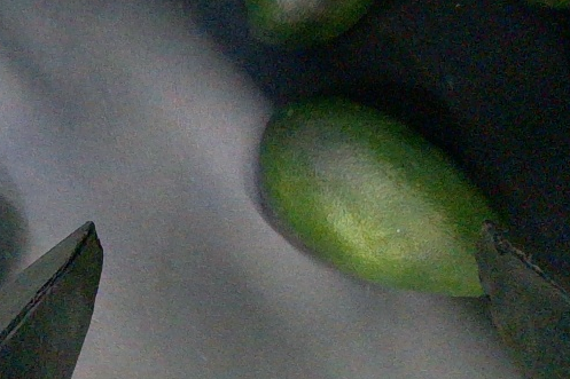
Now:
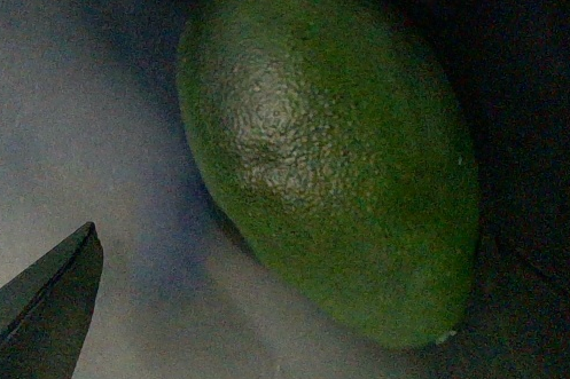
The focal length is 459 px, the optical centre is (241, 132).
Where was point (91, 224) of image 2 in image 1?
on the gripper
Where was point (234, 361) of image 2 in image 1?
[346, 278]
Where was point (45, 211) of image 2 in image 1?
[214, 185]
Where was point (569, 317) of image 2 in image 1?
on the gripper
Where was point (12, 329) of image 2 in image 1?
on the gripper
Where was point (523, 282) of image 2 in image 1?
on the gripper
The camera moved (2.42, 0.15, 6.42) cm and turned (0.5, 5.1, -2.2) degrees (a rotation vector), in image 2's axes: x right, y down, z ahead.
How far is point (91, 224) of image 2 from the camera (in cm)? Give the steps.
In image 1: it moves with the camera, so can't triangulate
Depth ≈ 9.8 cm
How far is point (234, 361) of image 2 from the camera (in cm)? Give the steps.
In image 1: (346, 278)
Lens distortion: small
Corrected for the turn = (346, 278) rotated by (-0.5, -5.1, 2.2) degrees = (298, 283)
Parallax in y = 283 - 361 = -78 px
Pixels from centre = 283 - 132 = 151 px
Depth = (focal length × move down - pixels from centre × move ahead) / parallax = (459 × 0.15 - 151 × 6.42) / (-78) = (68.85 - 969.42) / (-78) = -900.57 / (-78) = 11.5 cm
